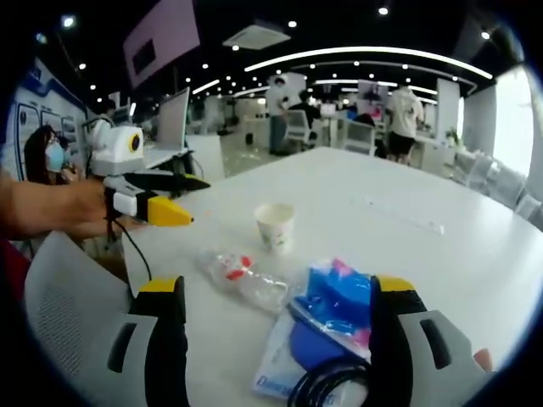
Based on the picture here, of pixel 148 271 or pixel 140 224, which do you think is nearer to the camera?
pixel 148 271

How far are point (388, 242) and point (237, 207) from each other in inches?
15.59

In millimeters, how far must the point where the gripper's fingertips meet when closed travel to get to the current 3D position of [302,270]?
183

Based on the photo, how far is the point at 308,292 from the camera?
0.216 meters

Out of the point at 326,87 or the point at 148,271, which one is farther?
the point at 326,87

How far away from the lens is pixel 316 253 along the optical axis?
32.6 centimetres

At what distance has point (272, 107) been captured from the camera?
11.390ft

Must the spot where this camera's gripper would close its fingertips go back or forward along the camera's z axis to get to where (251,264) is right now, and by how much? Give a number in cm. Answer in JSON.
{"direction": "forward", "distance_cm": 11.7}

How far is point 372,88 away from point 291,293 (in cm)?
339.7

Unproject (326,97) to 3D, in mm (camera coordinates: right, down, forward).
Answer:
(982, -1960, 2964)

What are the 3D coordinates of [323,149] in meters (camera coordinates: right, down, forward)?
(0.313, -0.324, 1.101)

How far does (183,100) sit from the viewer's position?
1.763 ft

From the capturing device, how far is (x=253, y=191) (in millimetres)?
586

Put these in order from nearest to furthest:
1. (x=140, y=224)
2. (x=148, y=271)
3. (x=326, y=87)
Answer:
1. (x=148, y=271)
2. (x=140, y=224)
3. (x=326, y=87)

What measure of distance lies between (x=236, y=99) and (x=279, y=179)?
5.464 meters

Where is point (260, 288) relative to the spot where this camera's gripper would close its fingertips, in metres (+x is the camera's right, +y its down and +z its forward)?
(-0.031, 0.068, 0.100)

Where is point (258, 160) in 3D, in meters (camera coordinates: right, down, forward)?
(-0.352, -0.830, 3.736)

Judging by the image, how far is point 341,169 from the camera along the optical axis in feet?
2.456

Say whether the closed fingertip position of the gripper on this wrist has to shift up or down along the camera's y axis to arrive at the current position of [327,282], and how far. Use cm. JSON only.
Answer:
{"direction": "down", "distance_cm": 5.0}

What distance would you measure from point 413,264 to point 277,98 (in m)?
3.835

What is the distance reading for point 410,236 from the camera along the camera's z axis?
331 mm

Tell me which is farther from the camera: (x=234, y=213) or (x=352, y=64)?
(x=352, y=64)

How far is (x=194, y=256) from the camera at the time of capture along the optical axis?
0.328 metres

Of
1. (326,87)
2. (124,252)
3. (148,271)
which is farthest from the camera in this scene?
(326,87)

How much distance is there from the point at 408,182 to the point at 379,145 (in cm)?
194.2

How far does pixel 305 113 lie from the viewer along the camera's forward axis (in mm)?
2641

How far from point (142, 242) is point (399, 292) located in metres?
0.497
